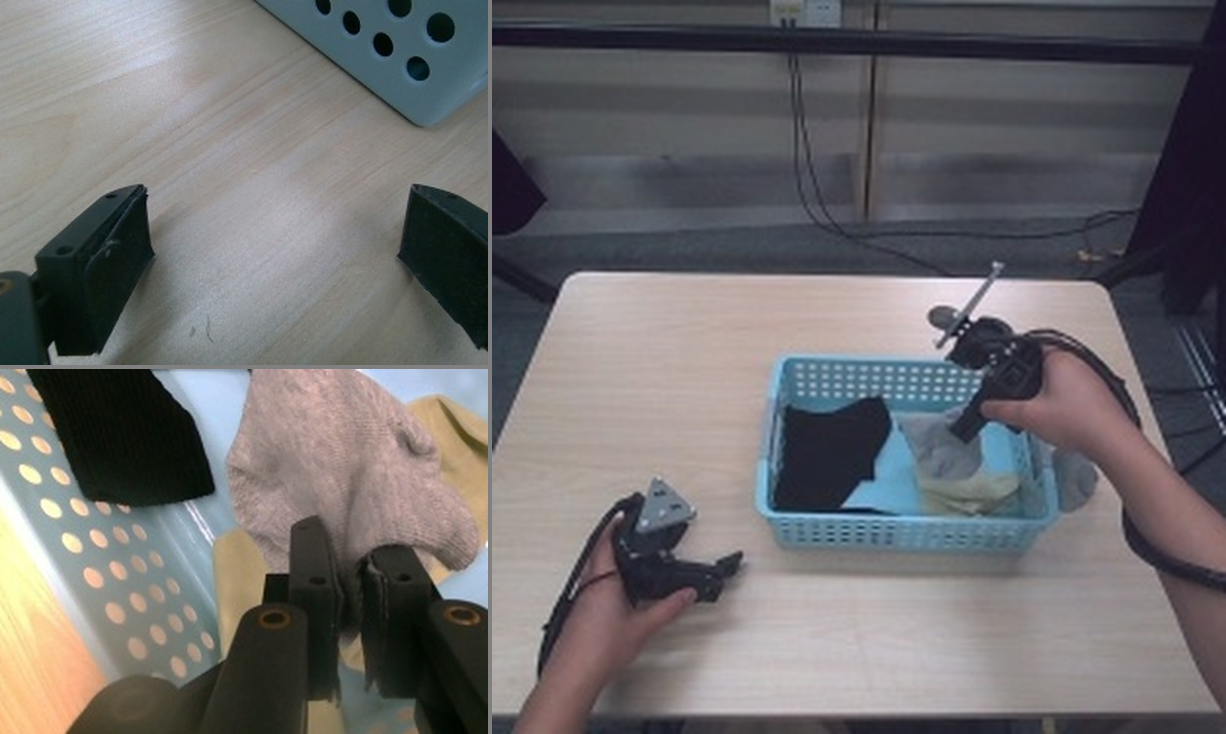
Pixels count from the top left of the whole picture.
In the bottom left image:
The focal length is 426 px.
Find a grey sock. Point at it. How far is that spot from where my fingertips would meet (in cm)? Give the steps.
Where the fingertips would meet: at (337, 549), depth ~ 11.2 cm
Grey sock: at (350, 467), depth ~ 10.4 cm
Forward = object depth - fingertip depth = 10.4 - 11.2 = -0.8 cm
Right of the fingertips ~ 0.3 cm
Down from the fingertips ~ -2.1 cm
Straight-line distance = sqrt(forward**2 + right**2 + down**2) = sqrt((-0.8)**2 + 0.3**2 + (-2.1)**2) = 2.3 cm
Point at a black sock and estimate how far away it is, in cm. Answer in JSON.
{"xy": [104, 399], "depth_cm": 19.7}
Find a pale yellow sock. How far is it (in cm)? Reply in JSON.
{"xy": [465, 458], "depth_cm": 19.5}
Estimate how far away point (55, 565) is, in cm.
14.1
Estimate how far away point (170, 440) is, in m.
0.205
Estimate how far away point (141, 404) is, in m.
0.203
